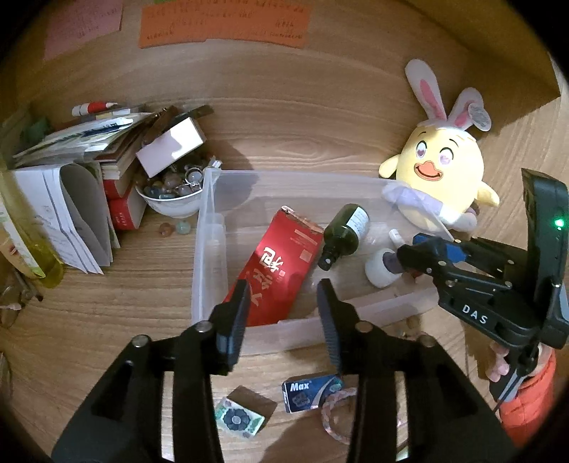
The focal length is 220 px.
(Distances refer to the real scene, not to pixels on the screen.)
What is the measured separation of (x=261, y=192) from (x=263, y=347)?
156 mm

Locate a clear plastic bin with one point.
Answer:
(210, 249)

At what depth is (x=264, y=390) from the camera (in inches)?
5.50

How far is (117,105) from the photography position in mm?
182

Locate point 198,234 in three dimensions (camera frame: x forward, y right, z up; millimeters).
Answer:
(143, -59, -3)

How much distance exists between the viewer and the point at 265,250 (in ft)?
0.69

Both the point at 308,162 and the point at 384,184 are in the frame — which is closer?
the point at 384,184

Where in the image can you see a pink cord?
(334,417)

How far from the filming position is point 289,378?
5.90 inches

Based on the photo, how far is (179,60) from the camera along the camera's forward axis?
18.4cm

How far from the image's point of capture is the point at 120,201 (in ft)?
0.62

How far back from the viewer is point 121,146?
15.7cm

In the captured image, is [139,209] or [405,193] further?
[405,193]

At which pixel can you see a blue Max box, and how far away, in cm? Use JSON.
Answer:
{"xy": [309, 391], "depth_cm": 13.7}

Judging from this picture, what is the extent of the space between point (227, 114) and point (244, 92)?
38mm

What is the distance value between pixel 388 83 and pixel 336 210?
0.740 feet

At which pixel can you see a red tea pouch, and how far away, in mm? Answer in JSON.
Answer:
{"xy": [277, 270], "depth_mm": 205}

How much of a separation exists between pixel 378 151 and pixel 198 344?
391 millimetres

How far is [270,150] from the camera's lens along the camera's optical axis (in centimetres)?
31.0

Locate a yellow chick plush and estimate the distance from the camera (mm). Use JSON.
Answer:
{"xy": [444, 171], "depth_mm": 241}

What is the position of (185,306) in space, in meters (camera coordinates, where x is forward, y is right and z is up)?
(0.181, -0.093, -0.071)

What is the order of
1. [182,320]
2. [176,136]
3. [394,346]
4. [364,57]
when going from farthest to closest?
[364,57] → [176,136] → [182,320] → [394,346]

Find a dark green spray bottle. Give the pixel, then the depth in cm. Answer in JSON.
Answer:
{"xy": [343, 232], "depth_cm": 22.5}
